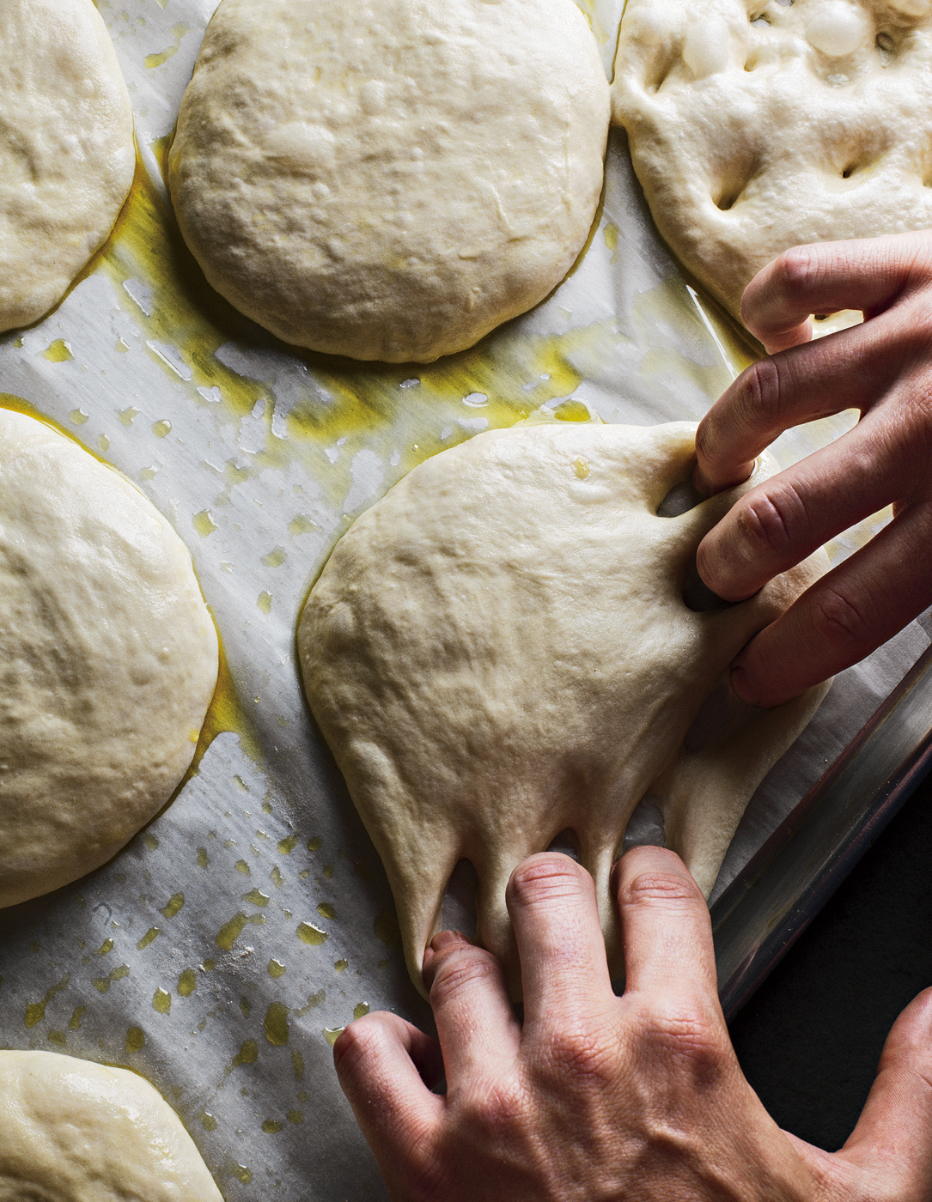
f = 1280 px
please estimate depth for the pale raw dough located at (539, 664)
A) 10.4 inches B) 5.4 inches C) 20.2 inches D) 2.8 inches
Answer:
A
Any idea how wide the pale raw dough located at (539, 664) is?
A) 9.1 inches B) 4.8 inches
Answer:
B
